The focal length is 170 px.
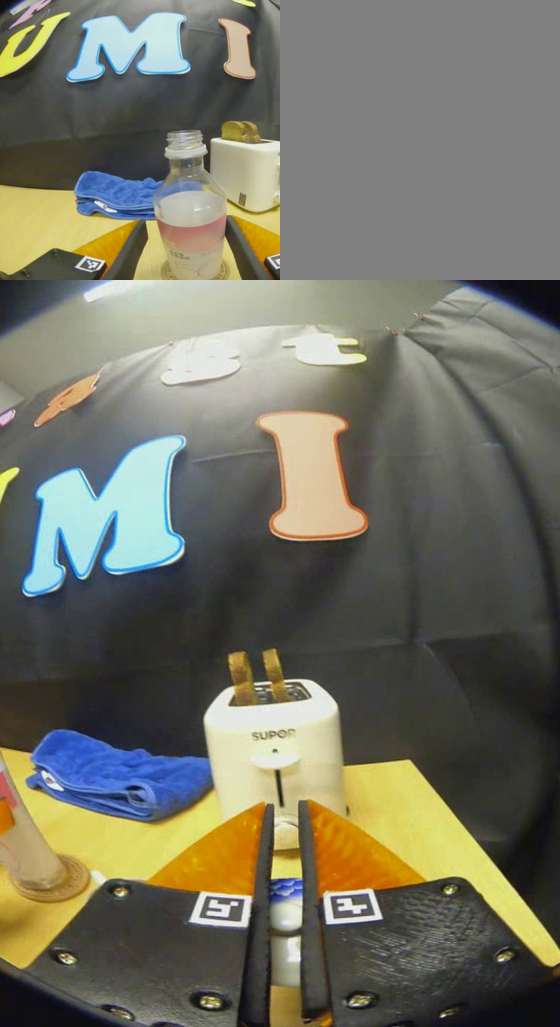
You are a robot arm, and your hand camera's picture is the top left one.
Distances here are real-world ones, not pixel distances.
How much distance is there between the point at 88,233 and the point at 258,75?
0.658 meters

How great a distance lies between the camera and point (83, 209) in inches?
13.84

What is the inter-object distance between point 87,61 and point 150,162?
15.53 inches

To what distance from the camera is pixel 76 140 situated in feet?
1.528

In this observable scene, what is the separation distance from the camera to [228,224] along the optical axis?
0.111 meters

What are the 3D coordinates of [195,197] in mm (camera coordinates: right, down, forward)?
(37, 46, 103)

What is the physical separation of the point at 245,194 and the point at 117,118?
380 mm

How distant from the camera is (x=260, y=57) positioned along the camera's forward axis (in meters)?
0.365

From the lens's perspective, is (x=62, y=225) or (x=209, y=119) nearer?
(x=62, y=225)

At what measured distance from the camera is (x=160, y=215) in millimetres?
111

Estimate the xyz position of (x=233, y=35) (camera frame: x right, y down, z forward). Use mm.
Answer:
(283, -426, 395)

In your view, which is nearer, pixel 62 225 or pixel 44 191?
pixel 62 225

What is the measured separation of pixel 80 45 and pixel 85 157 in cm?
40.5

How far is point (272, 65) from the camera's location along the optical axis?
13.87 inches

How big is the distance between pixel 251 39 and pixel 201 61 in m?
0.227

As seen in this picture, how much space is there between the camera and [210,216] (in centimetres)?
9.6

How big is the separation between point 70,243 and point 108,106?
38.5cm

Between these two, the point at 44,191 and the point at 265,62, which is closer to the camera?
the point at 265,62

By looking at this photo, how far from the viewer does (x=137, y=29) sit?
424 mm

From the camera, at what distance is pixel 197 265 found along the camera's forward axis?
0.098 meters

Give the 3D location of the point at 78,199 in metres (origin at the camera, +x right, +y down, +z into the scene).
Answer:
(-0.168, 0.166, 0.384)
